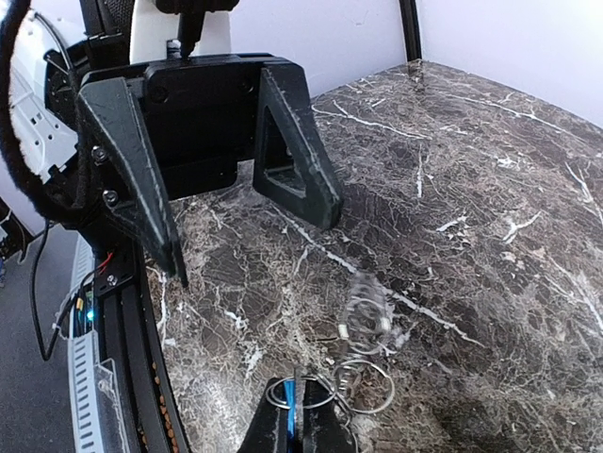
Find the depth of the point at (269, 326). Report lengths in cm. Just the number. 28.0
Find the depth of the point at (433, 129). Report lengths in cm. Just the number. 43.9
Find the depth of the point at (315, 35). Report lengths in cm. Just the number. 60.5
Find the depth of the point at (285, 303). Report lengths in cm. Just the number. 29.3
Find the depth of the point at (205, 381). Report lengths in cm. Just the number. 25.2
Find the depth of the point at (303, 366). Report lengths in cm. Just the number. 24.5
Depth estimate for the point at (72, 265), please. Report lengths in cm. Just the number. 42.2
